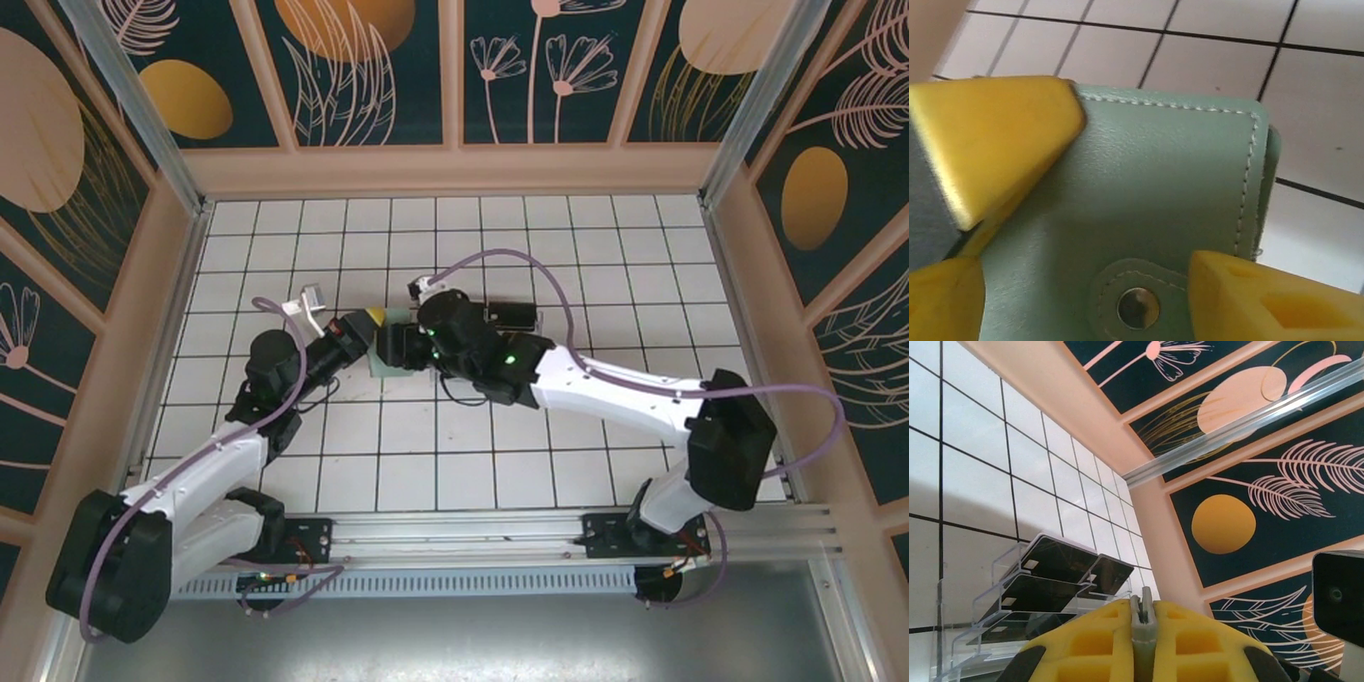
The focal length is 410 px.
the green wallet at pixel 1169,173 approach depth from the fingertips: 10 mm
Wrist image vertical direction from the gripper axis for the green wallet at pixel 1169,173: up
